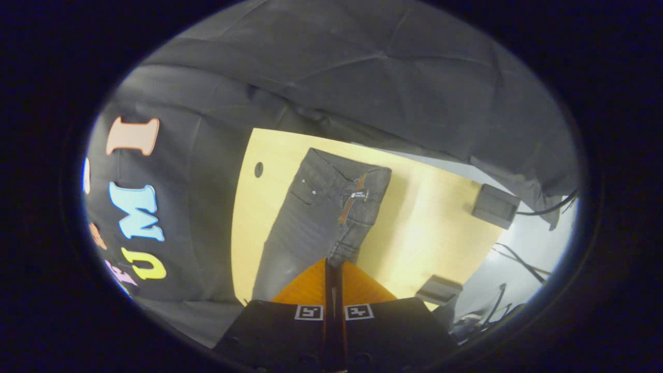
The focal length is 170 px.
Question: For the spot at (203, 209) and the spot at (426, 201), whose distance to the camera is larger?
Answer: The spot at (203, 209)

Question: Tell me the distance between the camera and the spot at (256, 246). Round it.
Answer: 48 cm

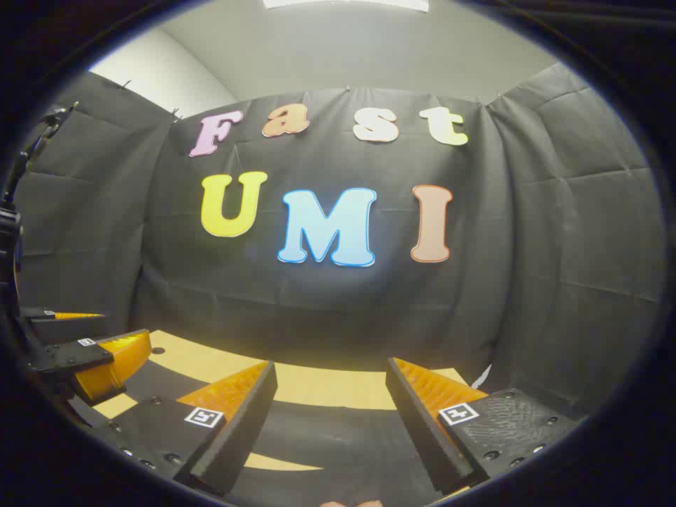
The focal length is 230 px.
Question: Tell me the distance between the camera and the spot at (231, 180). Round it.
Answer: 77 cm

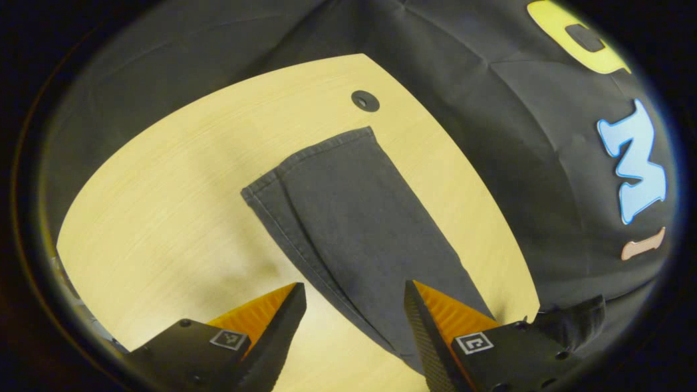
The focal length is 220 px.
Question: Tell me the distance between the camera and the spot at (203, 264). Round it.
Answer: 17 cm

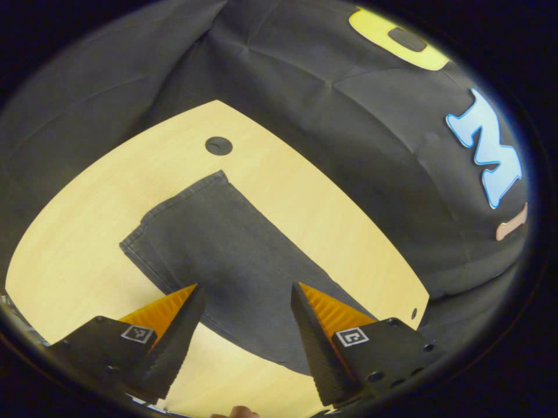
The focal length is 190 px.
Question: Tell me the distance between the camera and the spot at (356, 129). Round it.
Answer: 45 cm

